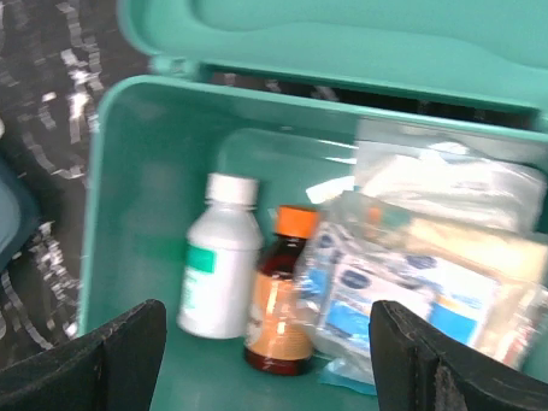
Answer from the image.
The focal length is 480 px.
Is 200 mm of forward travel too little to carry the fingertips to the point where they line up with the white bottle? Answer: no
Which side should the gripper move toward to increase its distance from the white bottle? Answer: right
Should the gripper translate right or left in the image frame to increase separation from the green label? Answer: right
